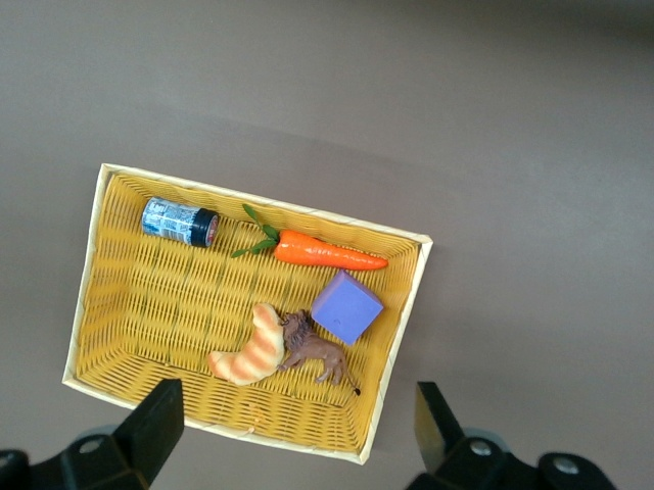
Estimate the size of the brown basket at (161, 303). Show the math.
True size ~ 38.0 cm
Opposite edges: (82, 279), (396, 352)
Size in pixels = sqrt((396 - 82)**2 + (352 - 279)**2) = 322 px
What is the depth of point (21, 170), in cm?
51.4
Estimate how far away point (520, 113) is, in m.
0.499
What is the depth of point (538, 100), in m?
0.497
